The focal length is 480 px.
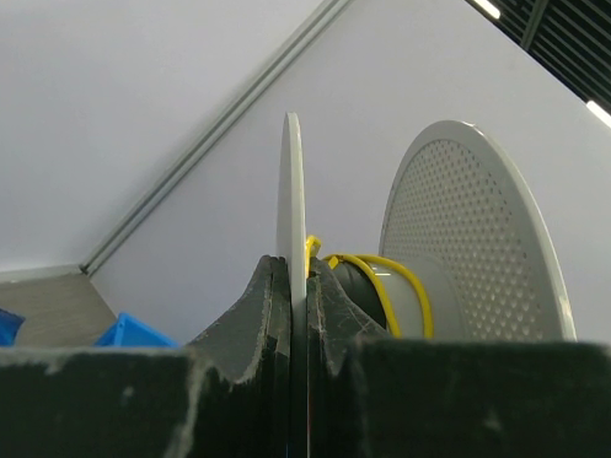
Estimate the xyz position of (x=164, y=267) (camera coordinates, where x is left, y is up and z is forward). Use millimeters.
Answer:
(301, -80, 1032)

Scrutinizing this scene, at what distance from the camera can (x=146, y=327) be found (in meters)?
0.856

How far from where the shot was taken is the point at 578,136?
0.816 metres

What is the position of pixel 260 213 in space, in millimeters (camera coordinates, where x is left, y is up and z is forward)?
(91, 33, 974)

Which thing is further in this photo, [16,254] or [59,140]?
[16,254]

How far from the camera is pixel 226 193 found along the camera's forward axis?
993mm

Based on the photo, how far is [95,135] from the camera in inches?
30.16

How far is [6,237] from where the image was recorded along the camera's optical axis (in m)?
0.806

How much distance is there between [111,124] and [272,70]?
33.6cm

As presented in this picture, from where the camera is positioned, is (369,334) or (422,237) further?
(422,237)

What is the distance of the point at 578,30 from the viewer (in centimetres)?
281.2

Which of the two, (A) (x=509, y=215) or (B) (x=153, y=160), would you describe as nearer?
(A) (x=509, y=215)

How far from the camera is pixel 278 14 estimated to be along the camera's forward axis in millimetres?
852

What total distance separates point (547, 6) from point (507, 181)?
131.40 inches

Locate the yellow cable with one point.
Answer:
(413, 281)

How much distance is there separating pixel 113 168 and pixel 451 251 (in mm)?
798

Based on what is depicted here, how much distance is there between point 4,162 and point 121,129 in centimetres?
18.5

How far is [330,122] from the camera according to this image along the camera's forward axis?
93.5cm
